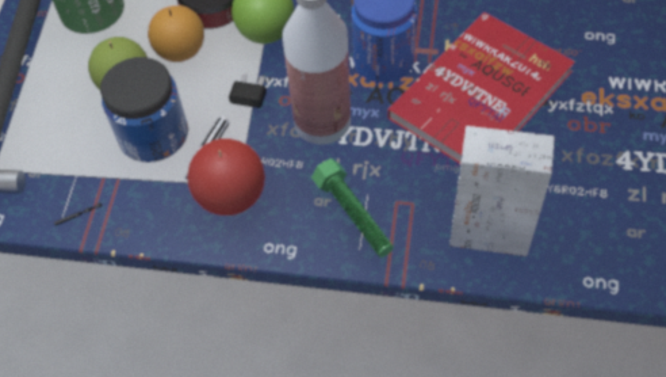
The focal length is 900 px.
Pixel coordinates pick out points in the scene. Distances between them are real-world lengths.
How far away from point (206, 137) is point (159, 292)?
2.259 ft

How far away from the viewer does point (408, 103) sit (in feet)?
3.447

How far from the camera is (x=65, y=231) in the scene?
0.998 meters

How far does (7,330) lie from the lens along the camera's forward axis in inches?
64.02

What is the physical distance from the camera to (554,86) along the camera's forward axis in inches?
41.97

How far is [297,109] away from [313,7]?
152 millimetres

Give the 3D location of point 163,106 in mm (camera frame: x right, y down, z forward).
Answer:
(-184, -89, 977)

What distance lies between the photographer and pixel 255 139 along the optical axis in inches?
41.54

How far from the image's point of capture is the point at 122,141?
39.87 inches

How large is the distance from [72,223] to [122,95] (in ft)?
0.512

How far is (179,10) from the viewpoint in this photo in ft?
3.556

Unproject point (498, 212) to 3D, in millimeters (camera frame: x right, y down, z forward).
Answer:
(163, 24, 894)

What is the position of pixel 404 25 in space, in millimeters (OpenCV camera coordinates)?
(79, -181, 1017)

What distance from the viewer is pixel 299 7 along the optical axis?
0.903 metres

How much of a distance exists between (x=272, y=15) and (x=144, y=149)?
0.733 ft

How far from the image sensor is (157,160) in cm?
103.3
